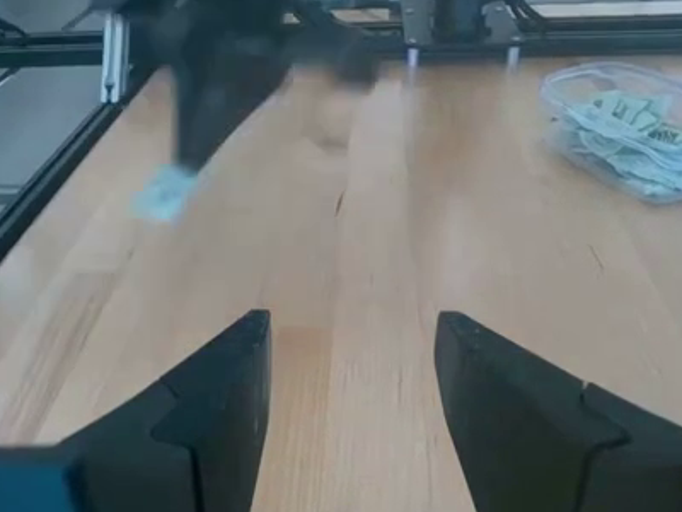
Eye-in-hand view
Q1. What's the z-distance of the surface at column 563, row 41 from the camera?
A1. 24.4 in.

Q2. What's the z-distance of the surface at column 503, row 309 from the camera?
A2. 12.8 in.

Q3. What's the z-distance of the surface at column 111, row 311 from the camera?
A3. 13.0 in.

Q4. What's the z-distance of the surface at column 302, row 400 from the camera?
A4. 11.0 in.

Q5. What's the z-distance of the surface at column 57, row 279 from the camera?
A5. 13.9 in.

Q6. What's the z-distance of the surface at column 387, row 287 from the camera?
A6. 13.5 in.

